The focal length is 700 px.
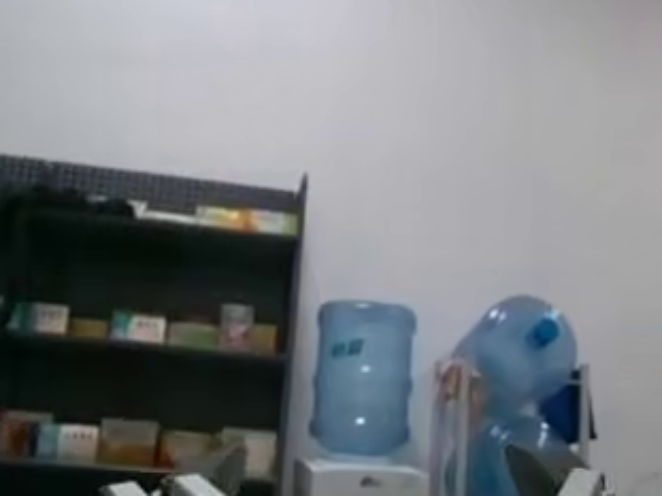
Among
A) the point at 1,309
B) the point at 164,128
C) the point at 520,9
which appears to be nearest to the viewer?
the point at 1,309

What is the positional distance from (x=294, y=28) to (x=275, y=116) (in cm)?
29.0

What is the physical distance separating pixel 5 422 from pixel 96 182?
2.300ft

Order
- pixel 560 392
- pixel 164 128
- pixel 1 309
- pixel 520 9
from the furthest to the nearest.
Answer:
pixel 520 9 → pixel 164 128 → pixel 560 392 → pixel 1 309

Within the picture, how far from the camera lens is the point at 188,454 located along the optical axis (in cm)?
184.7

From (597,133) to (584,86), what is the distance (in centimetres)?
16.4

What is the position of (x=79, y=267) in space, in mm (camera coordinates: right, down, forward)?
(-696, 55, 1960)

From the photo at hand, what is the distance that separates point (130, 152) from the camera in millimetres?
2075

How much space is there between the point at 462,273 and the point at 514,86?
0.648 metres

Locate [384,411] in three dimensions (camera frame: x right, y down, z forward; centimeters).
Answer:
(13.8, 42.3, 177.9)

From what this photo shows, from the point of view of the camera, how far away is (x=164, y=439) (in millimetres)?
1860

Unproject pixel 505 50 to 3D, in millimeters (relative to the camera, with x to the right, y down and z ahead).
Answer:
(574, -645, 2316)

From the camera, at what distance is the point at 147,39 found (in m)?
2.143

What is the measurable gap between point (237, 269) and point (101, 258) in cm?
37.8

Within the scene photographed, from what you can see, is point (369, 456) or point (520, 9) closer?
point (369, 456)

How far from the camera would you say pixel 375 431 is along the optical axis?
176.5 centimetres

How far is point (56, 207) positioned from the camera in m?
1.763

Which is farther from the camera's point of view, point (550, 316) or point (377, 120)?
point (377, 120)

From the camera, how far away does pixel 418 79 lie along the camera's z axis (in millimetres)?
2252

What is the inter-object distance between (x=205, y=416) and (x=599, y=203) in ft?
4.649

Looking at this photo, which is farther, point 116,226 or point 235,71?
point 235,71

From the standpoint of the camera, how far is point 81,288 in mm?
1951

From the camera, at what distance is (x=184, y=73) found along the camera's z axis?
84.31 inches
